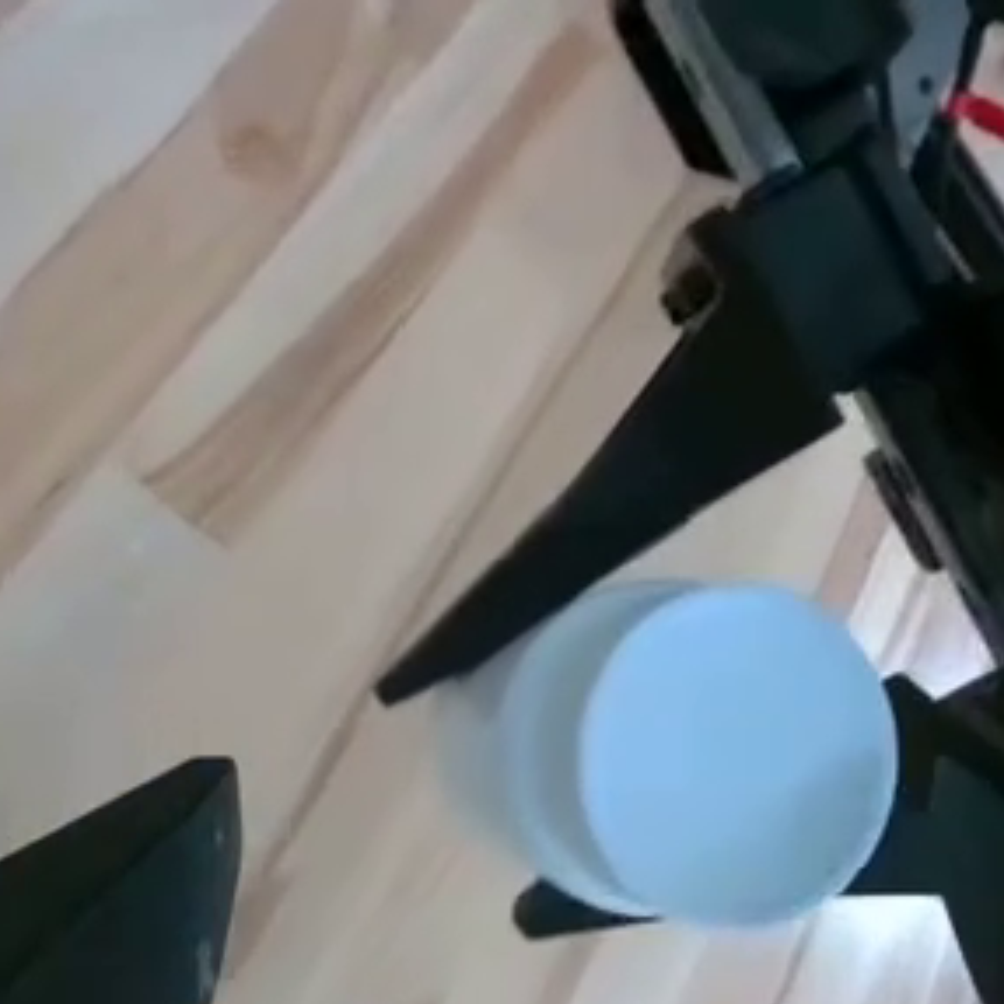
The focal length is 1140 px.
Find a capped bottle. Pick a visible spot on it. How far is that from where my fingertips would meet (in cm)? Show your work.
Where the fingertips would meet: at (618, 814), depth ≈ 10.9 cm
Capped bottle: at (708, 750), depth ≈ 11.5 cm
Forward = object depth - fingertip depth = 11.5 - 10.9 = 0.6 cm
Right of the fingertips ≈ 1.0 cm
Down from the fingertips ≈ -0.5 cm
Total distance = √(forward² + right² + down²) = √(0.6² + 1.0² + (-0.5)²) = 1.3 cm
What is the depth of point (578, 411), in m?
0.391
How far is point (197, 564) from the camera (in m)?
0.312
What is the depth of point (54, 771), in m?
0.287
